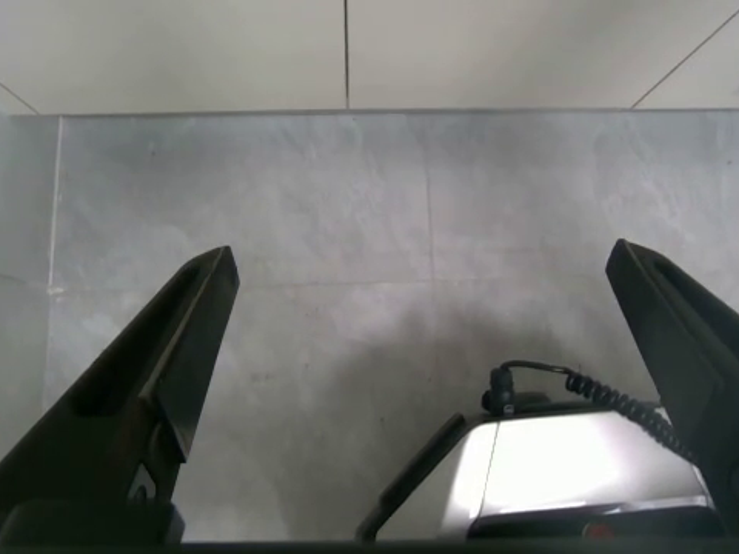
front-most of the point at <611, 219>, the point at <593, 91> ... The point at <593, 91>.
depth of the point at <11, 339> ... 64.0cm.
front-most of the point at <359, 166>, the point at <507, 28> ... The point at <507, 28>.
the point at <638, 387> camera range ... 70.6cm.
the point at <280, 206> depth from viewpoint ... 76.1cm.
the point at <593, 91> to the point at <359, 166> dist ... 34.5cm.
